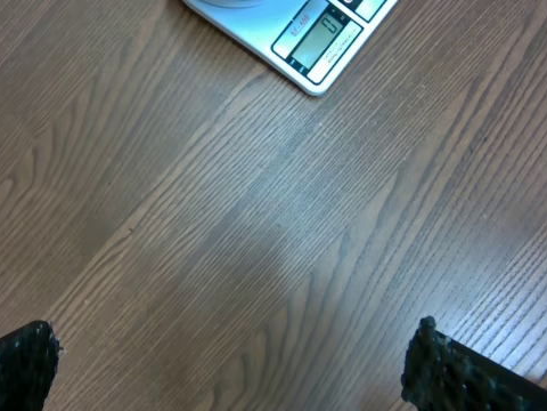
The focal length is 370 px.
the white scale near column 307, row 34 offset from gripper (L/R) - 0.064 metres right
camera depth of the white scale near column 307, row 34 - 0.330 metres
